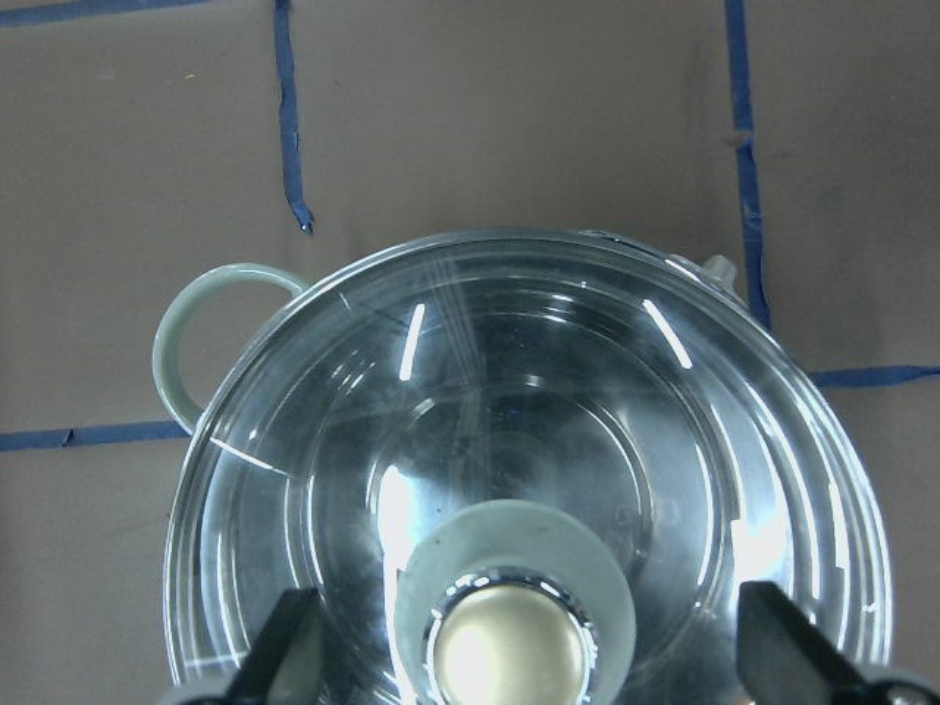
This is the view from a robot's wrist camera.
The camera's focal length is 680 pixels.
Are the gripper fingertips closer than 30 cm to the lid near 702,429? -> Yes.
